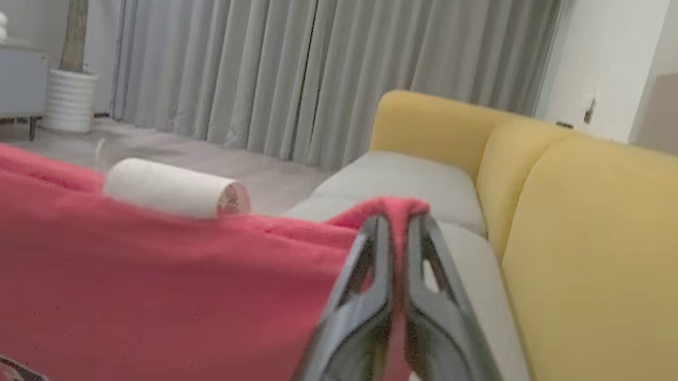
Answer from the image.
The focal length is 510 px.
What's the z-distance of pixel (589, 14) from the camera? 89.6 inches
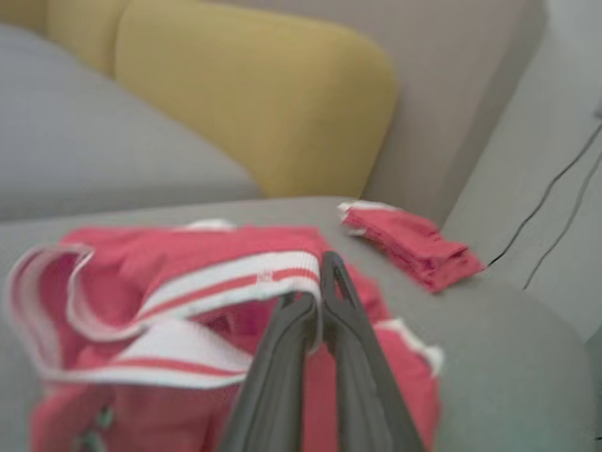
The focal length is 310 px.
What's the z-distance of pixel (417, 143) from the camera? 30.7 inches
